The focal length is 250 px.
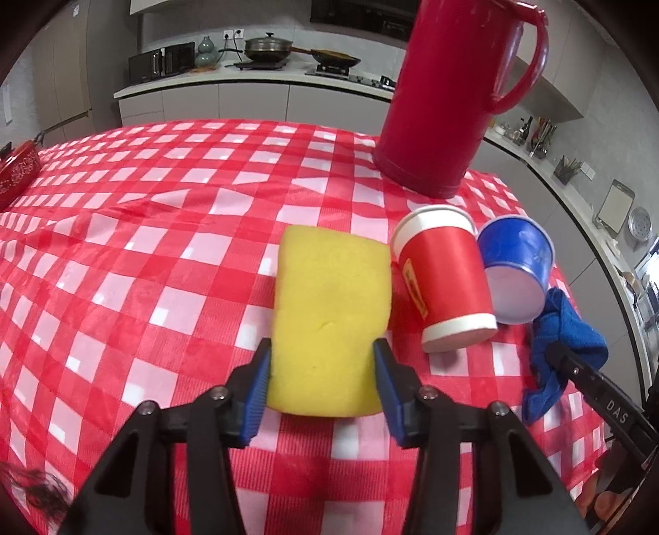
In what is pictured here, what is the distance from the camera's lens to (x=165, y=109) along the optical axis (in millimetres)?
1143

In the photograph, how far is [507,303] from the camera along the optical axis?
0.157 meters

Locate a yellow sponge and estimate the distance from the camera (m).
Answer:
[330, 312], 0.115 m

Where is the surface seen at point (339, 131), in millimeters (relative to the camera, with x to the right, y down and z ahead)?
(30, -252, 371)

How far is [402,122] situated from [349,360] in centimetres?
27.2

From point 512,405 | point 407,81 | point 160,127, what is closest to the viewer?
point 512,405

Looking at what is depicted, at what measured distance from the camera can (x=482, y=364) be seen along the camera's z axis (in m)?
0.156

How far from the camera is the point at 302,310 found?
11.3 centimetres

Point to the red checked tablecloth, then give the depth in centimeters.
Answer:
(124, 230), 17.8 centimeters

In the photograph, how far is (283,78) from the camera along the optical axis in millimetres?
1074

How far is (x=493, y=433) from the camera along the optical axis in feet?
0.173

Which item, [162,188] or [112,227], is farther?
[162,188]

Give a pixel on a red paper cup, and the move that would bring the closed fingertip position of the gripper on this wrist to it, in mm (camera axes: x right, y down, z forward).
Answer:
(446,279), offset (72, -35, 1)

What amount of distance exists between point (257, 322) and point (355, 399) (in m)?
0.078

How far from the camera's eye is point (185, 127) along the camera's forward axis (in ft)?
1.082

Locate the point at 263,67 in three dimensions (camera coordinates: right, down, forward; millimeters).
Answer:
(-365, -1346, 1132)

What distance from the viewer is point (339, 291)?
0.121 meters

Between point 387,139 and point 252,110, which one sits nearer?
point 387,139

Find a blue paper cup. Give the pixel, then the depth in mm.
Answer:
[516,268], 135 mm

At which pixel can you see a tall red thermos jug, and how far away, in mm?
(444, 98), 191 mm

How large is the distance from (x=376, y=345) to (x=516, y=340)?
16.7cm

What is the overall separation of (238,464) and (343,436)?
0.195ft
